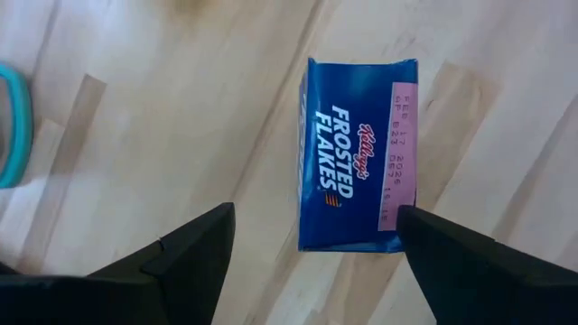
Q1. farther from camera: the spot at pixel column 186, row 136 or the spot at pixel column 317, row 190?
A1. The spot at pixel column 186, row 136.

Q2. farther from camera: the spot at pixel column 95, row 151 or the spot at pixel column 118, row 267?
A2. The spot at pixel column 95, row 151.

Q3. In this picture, how far from the camera is the spot at pixel column 274, row 259, in cm?
A3. Approx. 23.6 centimetres.

Q4. Give me the range from the camera to the spot at pixel column 563, row 49. (Unit: cm)
A4. Approx. 18.9 centimetres.

Q5. i need the depth for the spot at pixel column 243, row 276
(Unit: cm)
A5. Approx. 24.2 centimetres.

Q6. Estimate, in the real 3D scene, the distance from the spot at pixel column 186, row 136 to the spot at pixel column 563, row 49. (Unit: cm)
A6. Approx. 27.2 centimetres.

Q7. What distance is there between the spot at pixel column 243, row 276 and the spot at pixel column 118, row 267, in cm?
A7. Approx. 19.4 centimetres.

